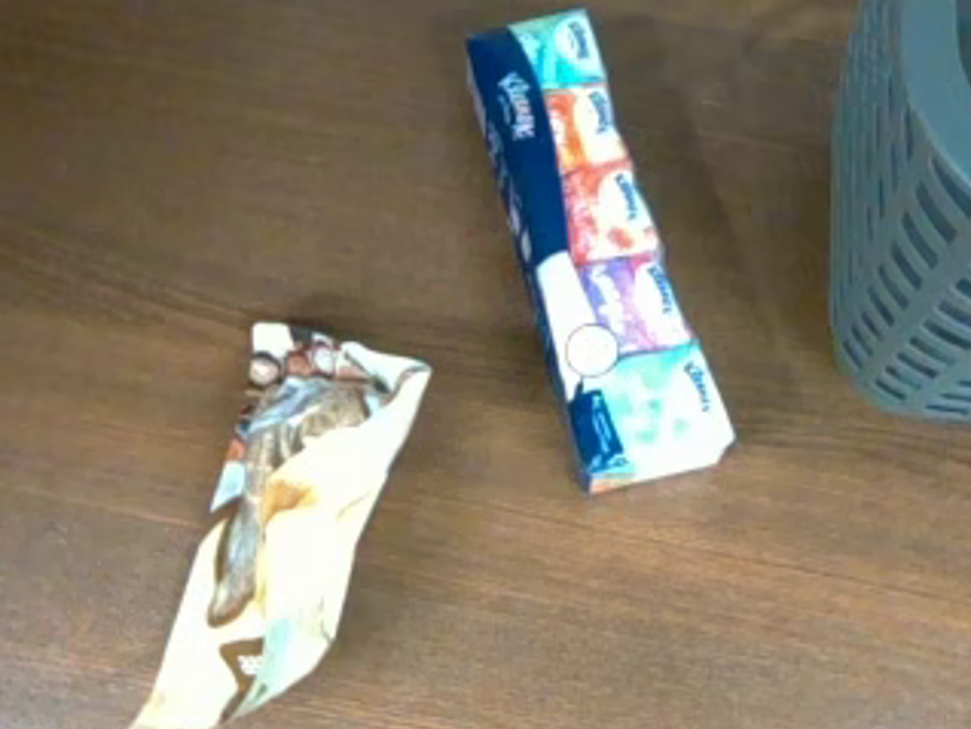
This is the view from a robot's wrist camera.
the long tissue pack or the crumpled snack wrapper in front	the crumpled snack wrapper
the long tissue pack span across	0.07 m
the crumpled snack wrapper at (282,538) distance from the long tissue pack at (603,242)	0.21 m
